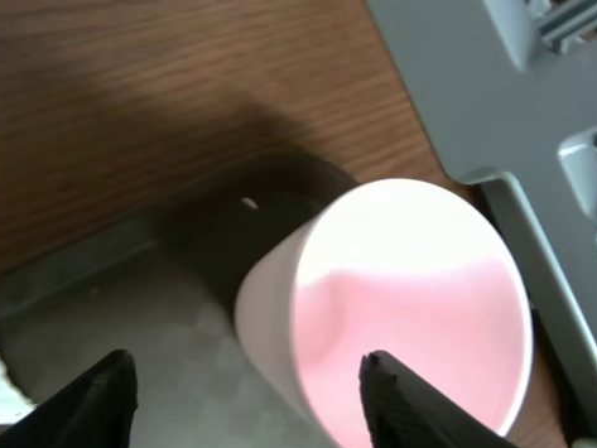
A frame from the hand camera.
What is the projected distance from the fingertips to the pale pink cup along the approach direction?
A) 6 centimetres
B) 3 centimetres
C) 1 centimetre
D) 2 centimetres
A
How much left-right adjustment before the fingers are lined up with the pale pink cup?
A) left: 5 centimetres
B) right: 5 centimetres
B
